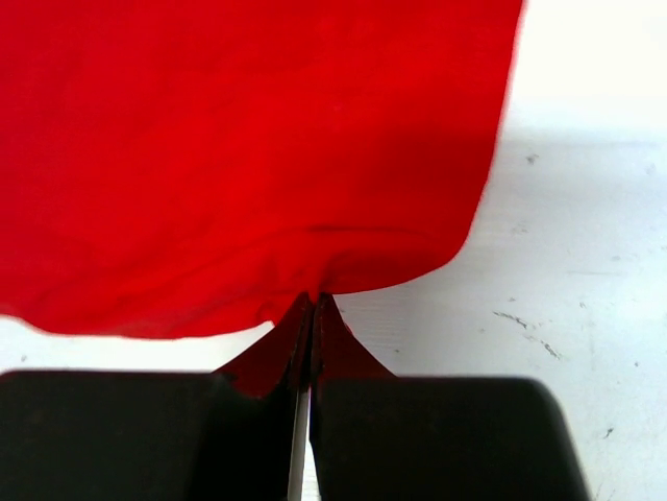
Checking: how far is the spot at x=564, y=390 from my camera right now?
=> 0.184 m
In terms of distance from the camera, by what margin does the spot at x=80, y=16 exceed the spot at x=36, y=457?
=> 0.120 m
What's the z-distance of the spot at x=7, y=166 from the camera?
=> 0.179 m
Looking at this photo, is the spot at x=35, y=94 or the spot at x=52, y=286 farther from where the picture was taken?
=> the spot at x=52, y=286
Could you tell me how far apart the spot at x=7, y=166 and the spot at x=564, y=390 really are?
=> 0.269 m
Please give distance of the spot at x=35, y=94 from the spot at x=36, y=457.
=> 0.186 m
